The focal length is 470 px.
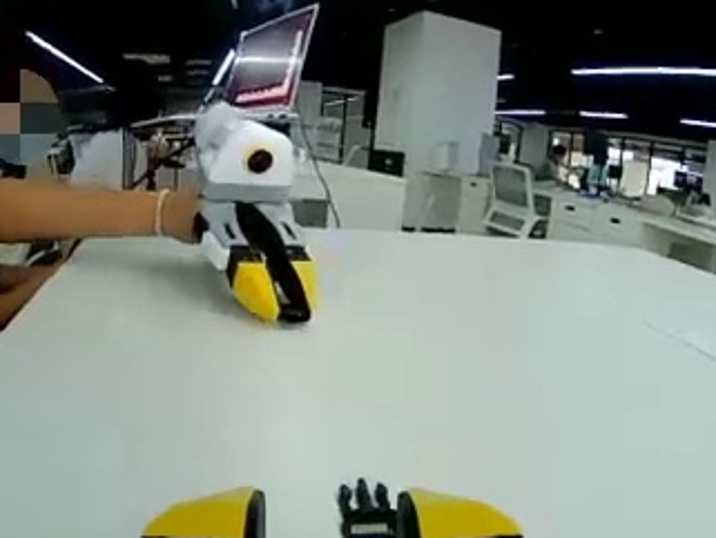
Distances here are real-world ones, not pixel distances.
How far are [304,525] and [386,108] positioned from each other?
541.0 cm

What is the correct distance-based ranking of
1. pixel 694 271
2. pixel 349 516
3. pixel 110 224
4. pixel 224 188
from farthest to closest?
pixel 694 271
pixel 110 224
pixel 224 188
pixel 349 516

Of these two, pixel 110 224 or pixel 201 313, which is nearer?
pixel 201 313

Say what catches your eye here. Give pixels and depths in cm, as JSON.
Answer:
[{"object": "laptop", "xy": [271, 61], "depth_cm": 95.6}]

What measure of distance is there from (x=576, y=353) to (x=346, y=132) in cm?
578.6

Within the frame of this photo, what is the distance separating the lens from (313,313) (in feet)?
1.213

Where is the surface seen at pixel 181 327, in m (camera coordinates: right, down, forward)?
(-0.124, 0.040, 0.314)

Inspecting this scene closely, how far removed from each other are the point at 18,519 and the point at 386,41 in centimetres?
574.6

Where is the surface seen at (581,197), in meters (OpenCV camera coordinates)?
(1.471, -0.480, 2.835)

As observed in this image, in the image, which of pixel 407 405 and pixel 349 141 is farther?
pixel 349 141

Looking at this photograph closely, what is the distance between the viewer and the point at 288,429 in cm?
21.2

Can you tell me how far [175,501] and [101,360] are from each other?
134mm

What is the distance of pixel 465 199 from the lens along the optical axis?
3.778 metres

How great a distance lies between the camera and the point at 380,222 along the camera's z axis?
2.273 metres

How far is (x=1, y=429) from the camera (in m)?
0.166

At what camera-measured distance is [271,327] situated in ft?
1.098

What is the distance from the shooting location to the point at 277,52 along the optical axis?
3.093 feet

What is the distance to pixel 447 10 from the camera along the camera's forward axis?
4.607 metres
